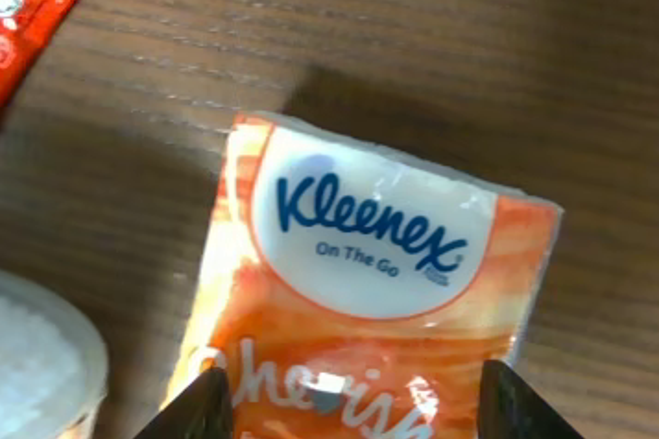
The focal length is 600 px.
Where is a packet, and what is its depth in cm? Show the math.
Location: (377, 255)
Edge pixels: (194, 305), (477, 392)
Size in pixels = √((477 − 194)² + (392 − 305)²) = 296 px
Actual size ≈ 4.7 cm
Depth = focal length × actual size / size in pixels = 600 × 4.7 / 296 = 9.5 cm
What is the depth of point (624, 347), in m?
0.12
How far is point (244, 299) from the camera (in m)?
0.09
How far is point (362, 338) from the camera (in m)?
0.09
